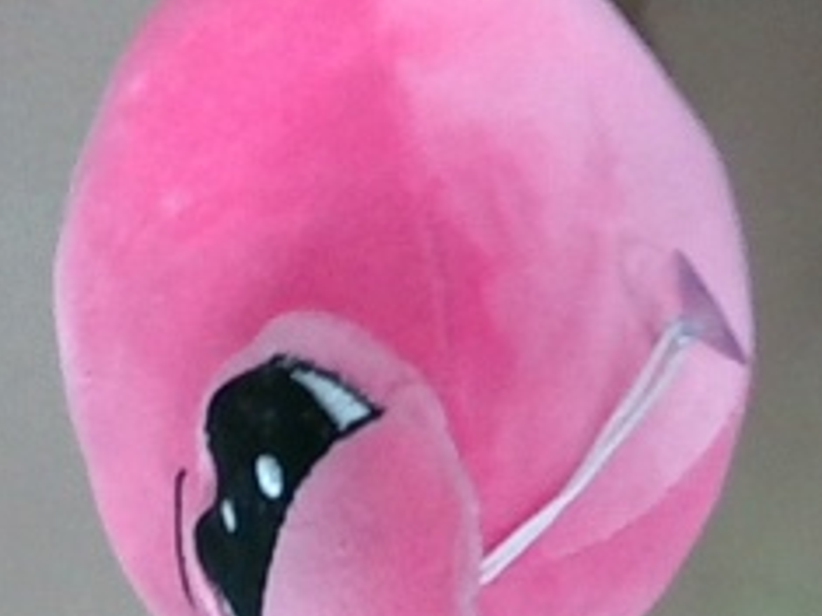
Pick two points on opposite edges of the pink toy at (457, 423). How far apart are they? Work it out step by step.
Actual size: about 12.8 cm
Edges: (99, 509), (753, 354)
Size in the image = sqrt((753 - 99)^2 + (509 - 354)^2) = 672 px
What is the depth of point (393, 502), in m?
0.19
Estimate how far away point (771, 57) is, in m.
0.65
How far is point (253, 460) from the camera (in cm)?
19.8
